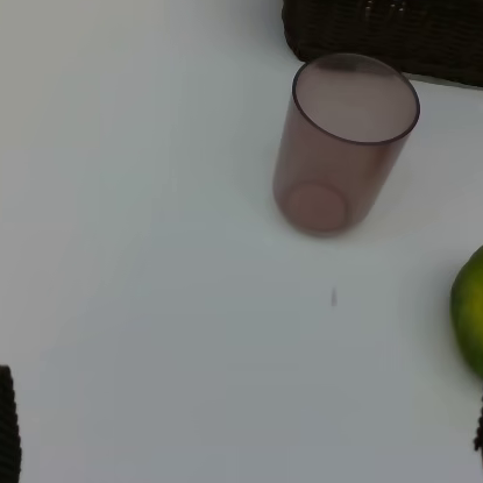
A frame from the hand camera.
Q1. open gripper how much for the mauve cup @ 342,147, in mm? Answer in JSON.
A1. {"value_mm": 63}

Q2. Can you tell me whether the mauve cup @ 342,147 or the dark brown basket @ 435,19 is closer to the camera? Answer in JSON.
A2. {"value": "mauve cup"}

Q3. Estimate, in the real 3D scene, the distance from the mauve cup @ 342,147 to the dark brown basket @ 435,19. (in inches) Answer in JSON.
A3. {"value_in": 6.8}

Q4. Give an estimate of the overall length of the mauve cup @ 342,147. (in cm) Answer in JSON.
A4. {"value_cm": 10.9}

